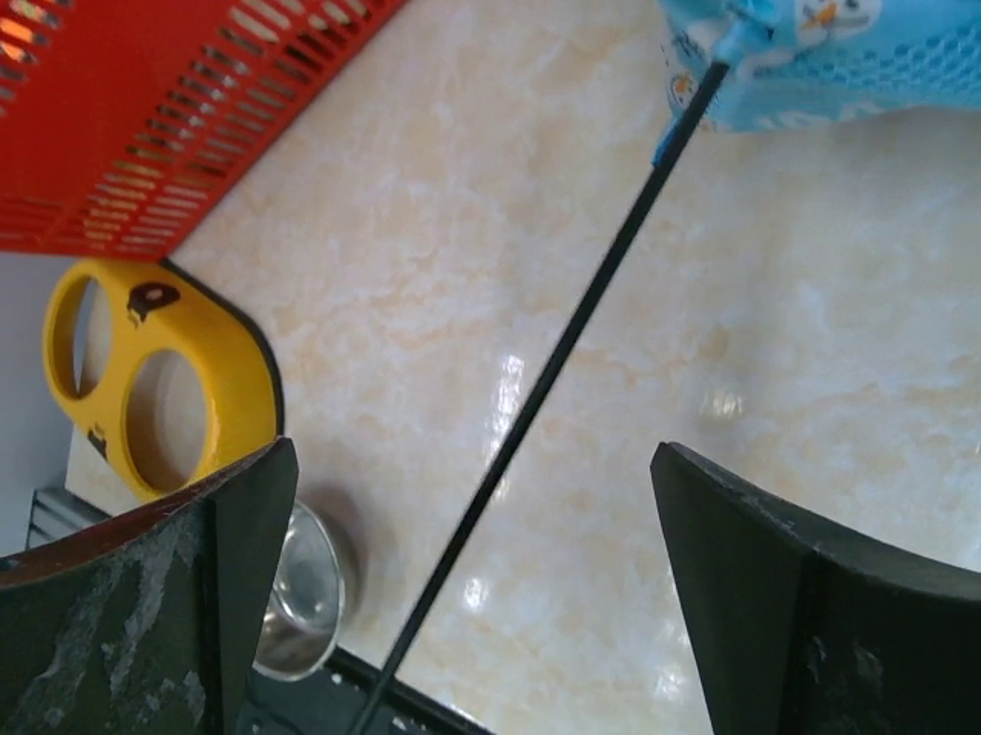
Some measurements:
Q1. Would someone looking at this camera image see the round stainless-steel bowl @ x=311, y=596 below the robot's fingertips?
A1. Yes

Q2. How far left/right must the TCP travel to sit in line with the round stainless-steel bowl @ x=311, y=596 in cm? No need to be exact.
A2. Left by 14 cm

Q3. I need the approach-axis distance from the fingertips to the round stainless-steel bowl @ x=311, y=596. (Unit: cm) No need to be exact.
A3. 9 cm

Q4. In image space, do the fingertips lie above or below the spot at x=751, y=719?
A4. Above

